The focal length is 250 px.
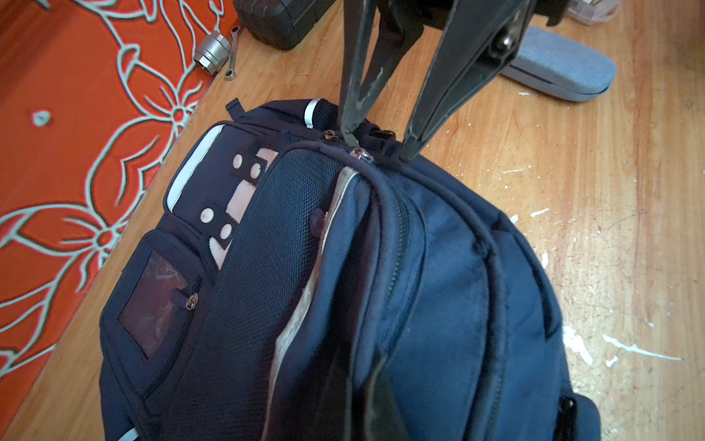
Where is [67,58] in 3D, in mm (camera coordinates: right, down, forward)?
(-383, -203, 337)

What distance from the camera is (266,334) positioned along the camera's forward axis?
5.29 inches

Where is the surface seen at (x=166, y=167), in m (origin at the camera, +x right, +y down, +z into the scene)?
(-0.318, -0.086, 0.434)

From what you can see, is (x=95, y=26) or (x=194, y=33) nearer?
(x=95, y=26)

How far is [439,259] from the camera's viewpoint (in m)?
0.103

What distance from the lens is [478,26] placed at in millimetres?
89

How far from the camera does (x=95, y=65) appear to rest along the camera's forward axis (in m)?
0.363

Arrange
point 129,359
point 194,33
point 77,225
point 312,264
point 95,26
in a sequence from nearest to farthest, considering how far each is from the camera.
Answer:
1. point 312,264
2. point 129,359
3. point 95,26
4. point 77,225
5. point 194,33

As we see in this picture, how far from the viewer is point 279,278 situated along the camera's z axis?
14.0 cm

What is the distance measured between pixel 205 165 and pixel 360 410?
31.5cm

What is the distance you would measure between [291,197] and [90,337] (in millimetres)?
428

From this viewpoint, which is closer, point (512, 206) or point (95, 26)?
point (512, 206)

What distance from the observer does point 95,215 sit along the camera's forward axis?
0.403 metres

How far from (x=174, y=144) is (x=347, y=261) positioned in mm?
509

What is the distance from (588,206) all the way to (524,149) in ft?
0.276

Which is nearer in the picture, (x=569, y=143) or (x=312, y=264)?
(x=312, y=264)

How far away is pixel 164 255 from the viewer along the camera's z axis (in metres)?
0.289

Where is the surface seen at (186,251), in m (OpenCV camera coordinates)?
(-0.179, 0.031, 0.276)

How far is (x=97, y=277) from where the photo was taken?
39.8 cm

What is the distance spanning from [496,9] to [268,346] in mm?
165

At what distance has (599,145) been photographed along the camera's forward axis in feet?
0.882

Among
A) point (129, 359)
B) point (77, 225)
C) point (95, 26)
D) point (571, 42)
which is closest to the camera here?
point (129, 359)

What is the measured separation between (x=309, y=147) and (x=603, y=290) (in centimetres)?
28.7
